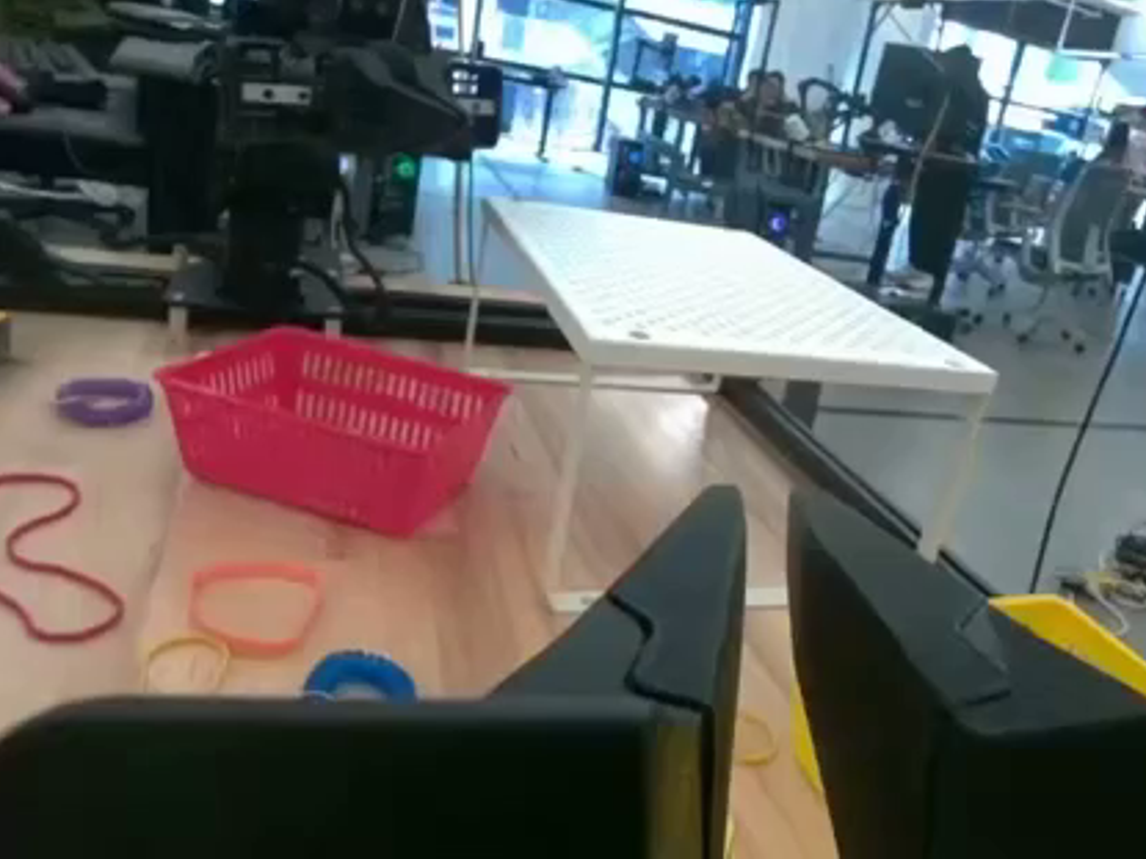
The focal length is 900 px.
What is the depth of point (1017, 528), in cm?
276.4
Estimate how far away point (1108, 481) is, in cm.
335.1
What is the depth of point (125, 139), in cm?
99.6
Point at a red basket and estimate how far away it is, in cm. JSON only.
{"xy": [329, 432], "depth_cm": 43.7}
